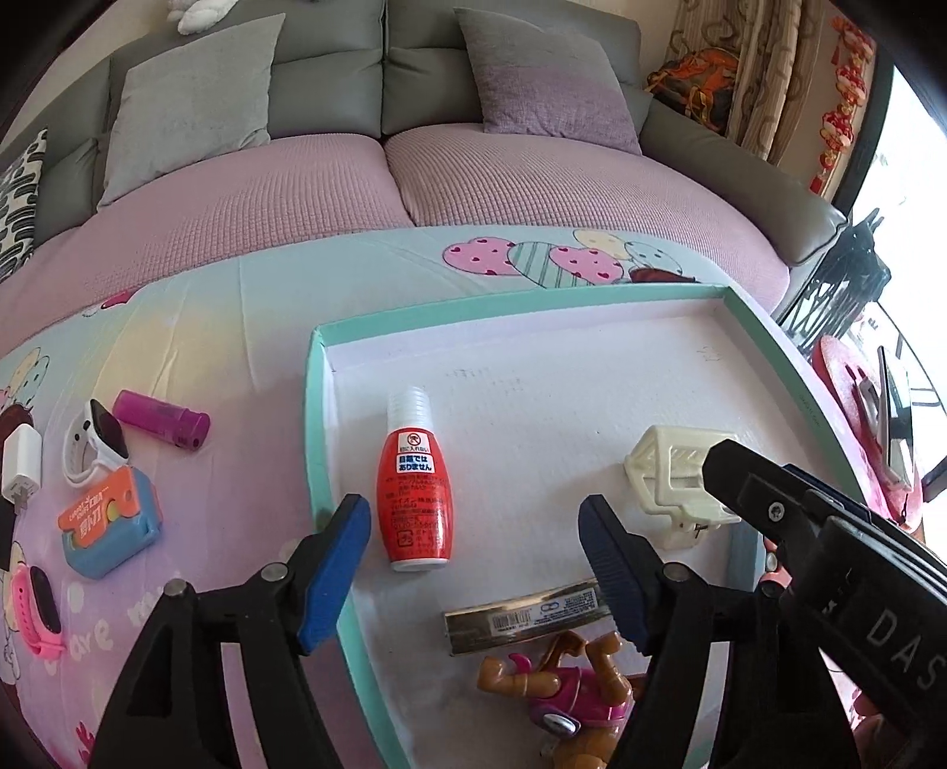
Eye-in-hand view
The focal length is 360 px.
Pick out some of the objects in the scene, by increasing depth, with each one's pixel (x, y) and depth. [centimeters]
- red plastic bottle: [414, 506]; 12.3 cm
- cream plastic part: [663, 470]; 13.1 cm

